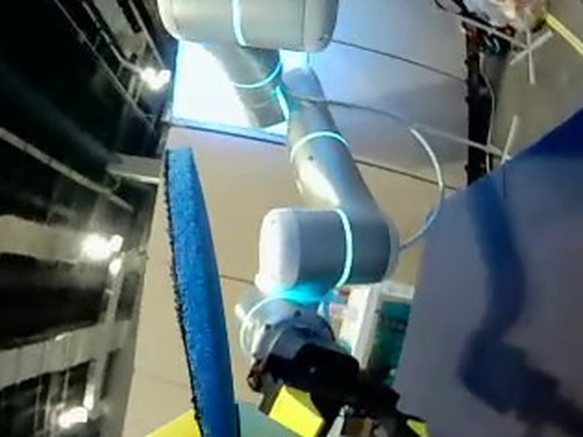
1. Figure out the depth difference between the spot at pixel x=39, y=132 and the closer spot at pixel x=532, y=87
Estimated 2.31 meters.
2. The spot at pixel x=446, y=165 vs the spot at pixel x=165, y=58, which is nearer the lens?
The spot at pixel x=446, y=165 is nearer the lens.
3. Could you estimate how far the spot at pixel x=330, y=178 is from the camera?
The camera is 0.57 meters from the spot at pixel x=330, y=178.
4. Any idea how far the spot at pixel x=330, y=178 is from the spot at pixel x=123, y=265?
Roughly 6.53 meters in a straight line.
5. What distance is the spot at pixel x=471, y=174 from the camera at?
About 2.29 meters from the camera.
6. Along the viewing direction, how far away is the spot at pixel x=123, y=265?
It's roughly 6.32 meters from the lens.
